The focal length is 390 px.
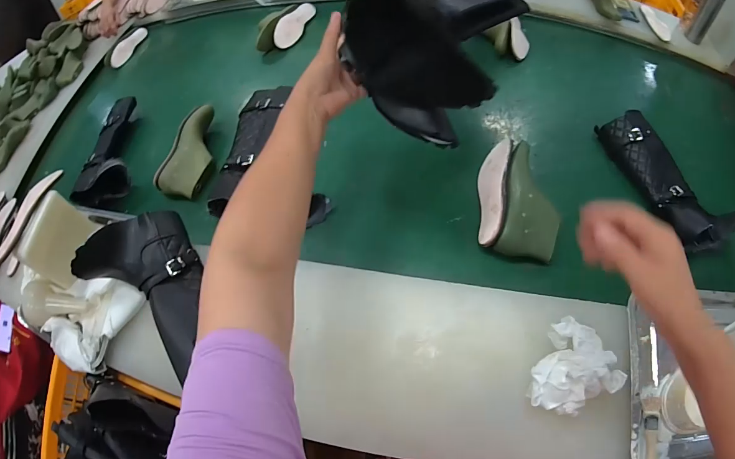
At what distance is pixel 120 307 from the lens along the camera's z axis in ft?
1.74

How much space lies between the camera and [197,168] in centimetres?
71.5

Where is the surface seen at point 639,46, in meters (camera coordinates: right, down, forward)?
(0.834, -0.627, 0.906)

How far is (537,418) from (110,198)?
0.97 meters

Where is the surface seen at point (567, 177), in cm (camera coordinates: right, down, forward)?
(35.0, -9.9, 61.3)

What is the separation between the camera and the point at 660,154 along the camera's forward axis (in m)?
0.58

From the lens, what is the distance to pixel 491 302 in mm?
508

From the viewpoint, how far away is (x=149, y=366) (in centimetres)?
52.1

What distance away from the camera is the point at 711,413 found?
0.21 m

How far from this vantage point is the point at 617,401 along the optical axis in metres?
0.39

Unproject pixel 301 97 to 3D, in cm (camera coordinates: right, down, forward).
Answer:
(-8.1, -15.3, 42.5)

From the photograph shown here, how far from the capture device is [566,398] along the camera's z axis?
389 mm

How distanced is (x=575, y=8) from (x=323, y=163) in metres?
0.90

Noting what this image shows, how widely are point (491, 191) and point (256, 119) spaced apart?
0.47m

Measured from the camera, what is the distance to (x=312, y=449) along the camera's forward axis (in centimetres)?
57.9

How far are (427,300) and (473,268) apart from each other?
0.10 metres

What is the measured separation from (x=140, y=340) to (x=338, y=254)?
37.5cm
